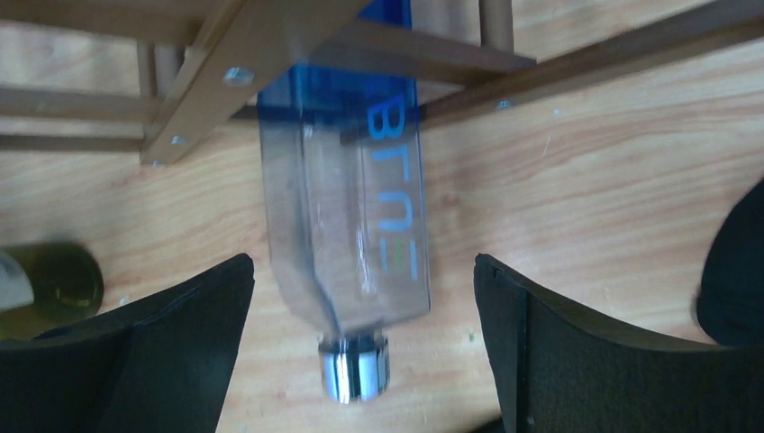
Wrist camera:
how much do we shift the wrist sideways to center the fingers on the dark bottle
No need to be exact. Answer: 0.22 m to the left
